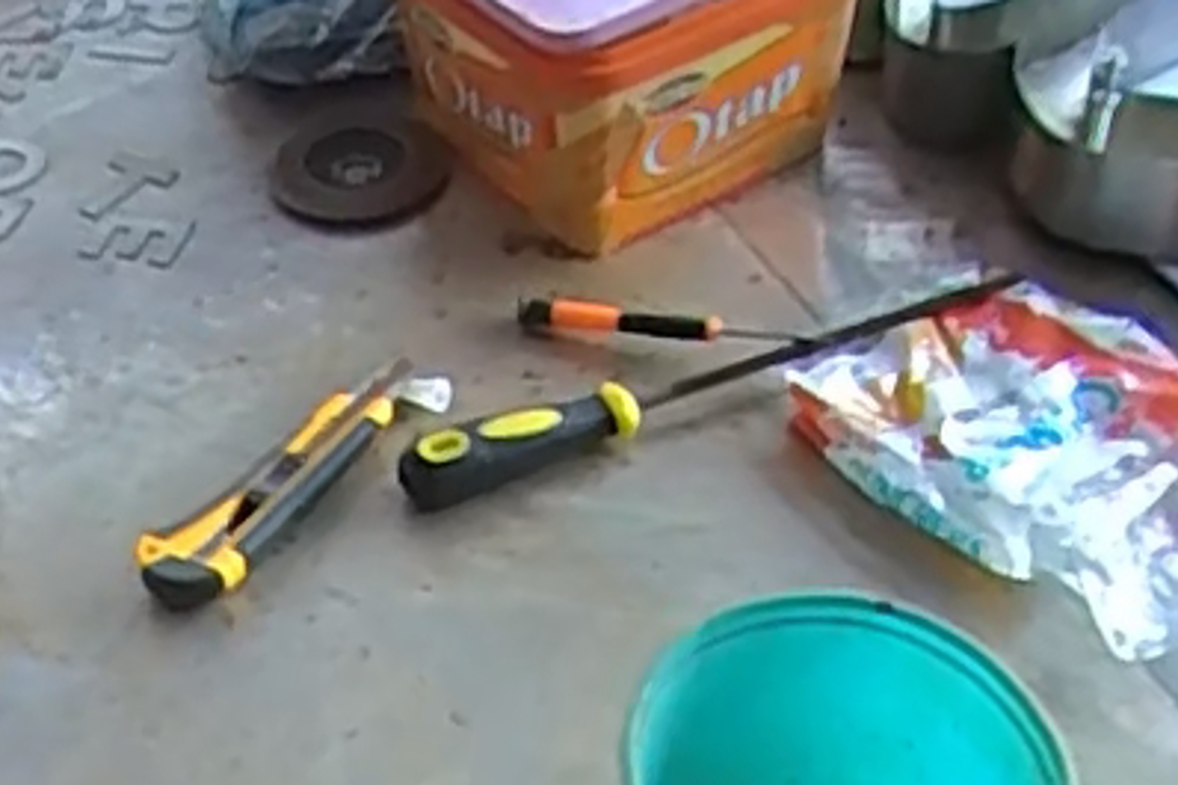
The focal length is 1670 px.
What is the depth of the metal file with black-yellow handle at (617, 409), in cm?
75.7
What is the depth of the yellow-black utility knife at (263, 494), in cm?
73.0
